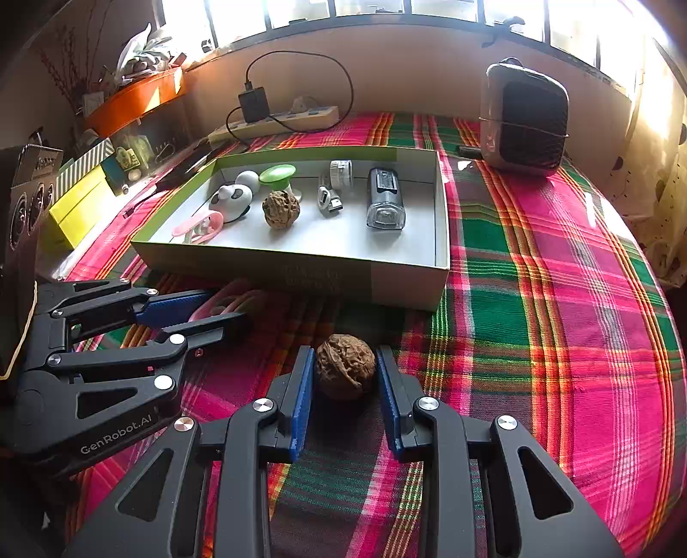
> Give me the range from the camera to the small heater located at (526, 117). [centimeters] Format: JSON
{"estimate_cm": 18.3}
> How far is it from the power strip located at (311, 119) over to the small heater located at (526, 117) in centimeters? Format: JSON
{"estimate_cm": 32.2}
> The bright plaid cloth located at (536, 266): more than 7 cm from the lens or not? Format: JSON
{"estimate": true}
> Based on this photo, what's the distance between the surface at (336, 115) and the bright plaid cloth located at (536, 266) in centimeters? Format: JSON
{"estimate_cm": 41.0}
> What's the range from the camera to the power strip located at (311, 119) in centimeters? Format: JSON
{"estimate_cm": 36.9}
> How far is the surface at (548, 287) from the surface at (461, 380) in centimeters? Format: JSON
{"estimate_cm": 9.8}
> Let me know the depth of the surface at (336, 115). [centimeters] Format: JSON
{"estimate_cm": 39.9}
